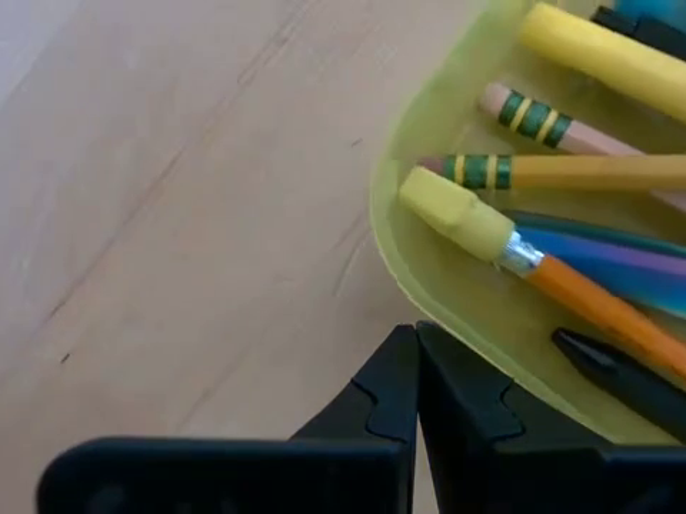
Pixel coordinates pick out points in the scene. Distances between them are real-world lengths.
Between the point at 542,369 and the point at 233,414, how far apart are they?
0.075m

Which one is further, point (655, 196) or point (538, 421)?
point (655, 196)

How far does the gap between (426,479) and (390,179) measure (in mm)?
71

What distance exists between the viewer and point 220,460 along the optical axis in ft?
0.115

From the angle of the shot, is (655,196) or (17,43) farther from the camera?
(17,43)

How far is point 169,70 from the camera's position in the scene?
0.379ft

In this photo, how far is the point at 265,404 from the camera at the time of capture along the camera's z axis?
0.374 feet

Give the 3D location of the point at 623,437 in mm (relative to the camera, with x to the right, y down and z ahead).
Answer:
(64, 41, 102)

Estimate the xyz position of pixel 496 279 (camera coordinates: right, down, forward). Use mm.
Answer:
(35, 5, 106)

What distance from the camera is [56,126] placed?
11.9cm

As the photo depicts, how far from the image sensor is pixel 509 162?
0.325 feet

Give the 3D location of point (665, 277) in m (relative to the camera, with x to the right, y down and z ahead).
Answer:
(0.066, 0.004, 0.093)

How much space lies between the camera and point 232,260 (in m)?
0.114

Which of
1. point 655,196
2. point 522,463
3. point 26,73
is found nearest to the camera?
point 522,463

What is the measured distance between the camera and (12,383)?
0.394 feet

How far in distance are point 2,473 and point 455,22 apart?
161 mm

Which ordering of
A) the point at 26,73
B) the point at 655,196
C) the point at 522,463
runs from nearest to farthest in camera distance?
the point at 522,463 < the point at 655,196 < the point at 26,73

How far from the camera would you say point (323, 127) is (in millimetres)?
112

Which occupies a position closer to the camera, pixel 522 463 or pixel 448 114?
pixel 522 463

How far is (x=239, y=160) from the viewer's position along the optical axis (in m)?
0.114

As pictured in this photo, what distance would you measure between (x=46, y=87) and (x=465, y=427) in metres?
0.126

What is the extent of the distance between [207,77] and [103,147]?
32 millimetres
